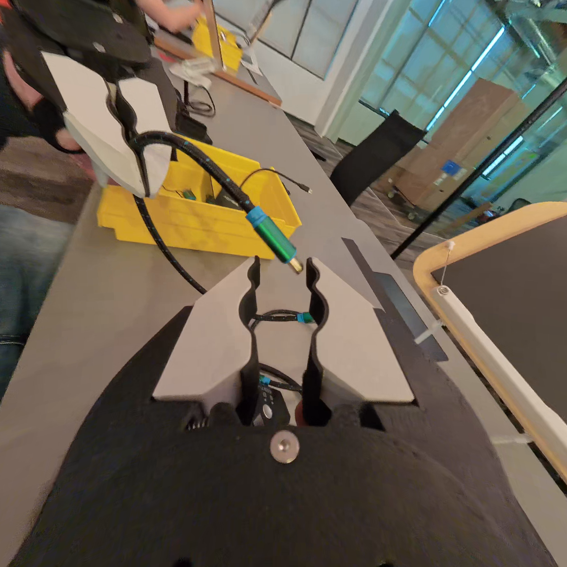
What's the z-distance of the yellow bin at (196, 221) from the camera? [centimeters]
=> Estimated at 36.2 cm.
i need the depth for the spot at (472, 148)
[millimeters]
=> Approximately 2973 mm.
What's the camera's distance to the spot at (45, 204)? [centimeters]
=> Roughly 116.2 cm from the viewpoint.
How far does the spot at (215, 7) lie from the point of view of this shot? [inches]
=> The spot at (215, 7) sits about 134.7 in away.
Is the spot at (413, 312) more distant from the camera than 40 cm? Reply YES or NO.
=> YES
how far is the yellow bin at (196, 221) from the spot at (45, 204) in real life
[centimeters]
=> It's about 133.5 cm.
